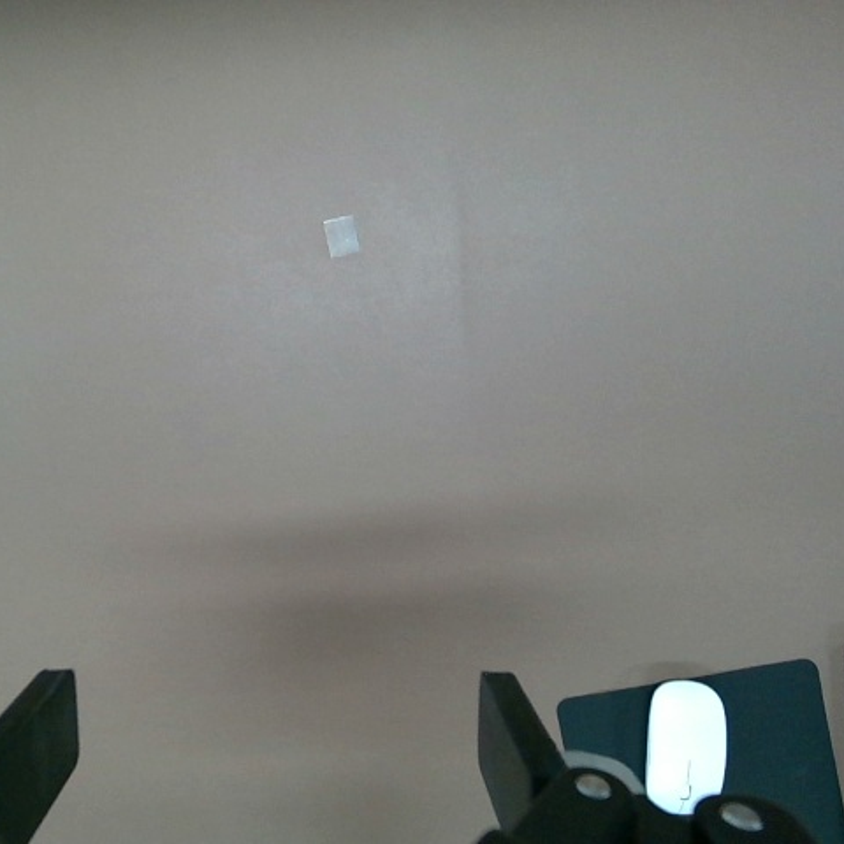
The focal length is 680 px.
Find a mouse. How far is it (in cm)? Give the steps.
Location: (686, 756)
Edge pixels: (648, 746), (727, 750)
Apparent size = √((727 − 648)² + (750 − 746)²) = 79 px
Actual size ≈ 6.0 cm
Distance from the camera = focal length × actual size ÷ apparent size = 680 × 6.0 ÷ 79 = 51.6 cm
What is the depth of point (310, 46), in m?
0.53
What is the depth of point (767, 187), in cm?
51.2
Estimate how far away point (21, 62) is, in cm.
55.5
